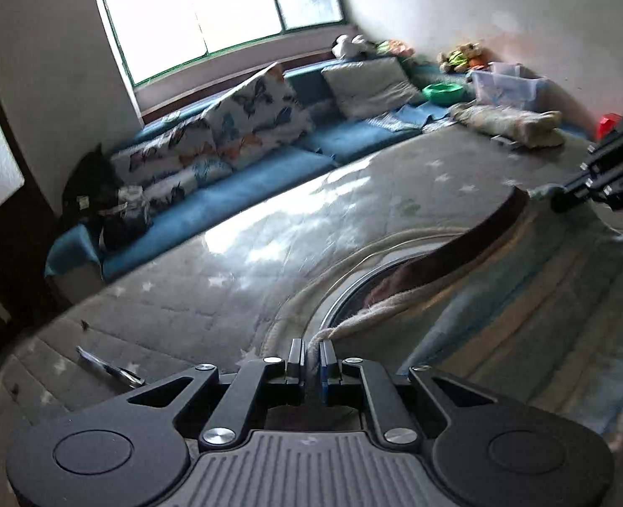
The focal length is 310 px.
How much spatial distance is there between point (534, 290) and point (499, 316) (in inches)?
1.76

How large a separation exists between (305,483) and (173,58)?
2750mm

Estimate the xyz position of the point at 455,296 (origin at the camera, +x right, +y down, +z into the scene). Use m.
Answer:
(0.101, 0.029, 0.201)

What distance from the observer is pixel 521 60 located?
1.296 meters

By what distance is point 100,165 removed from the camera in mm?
1347

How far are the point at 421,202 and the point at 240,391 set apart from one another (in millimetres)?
321

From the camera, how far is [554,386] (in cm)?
14.8

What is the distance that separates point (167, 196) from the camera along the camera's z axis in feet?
4.494

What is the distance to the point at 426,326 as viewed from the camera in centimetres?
19.5

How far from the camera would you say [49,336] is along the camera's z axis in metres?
0.314

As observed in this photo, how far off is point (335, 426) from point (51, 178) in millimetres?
2042

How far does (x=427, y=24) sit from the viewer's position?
5.703 feet

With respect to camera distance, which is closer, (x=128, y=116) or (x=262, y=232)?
(x=262, y=232)

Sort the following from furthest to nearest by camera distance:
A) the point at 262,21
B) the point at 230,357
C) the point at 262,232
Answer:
the point at 262,21 → the point at 262,232 → the point at 230,357

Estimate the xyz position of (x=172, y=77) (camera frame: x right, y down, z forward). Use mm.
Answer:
(-1040, -1341, 1910)

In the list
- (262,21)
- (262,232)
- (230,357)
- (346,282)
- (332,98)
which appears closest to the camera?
(230,357)

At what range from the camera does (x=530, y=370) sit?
164 millimetres

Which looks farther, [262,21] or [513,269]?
[262,21]

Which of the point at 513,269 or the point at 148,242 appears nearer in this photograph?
the point at 513,269

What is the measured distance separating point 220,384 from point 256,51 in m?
2.639

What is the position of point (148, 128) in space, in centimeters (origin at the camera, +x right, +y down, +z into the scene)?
(-91.7, -71.8, 149.8)

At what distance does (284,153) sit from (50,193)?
145.9 cm

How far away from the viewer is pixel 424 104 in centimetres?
169.8
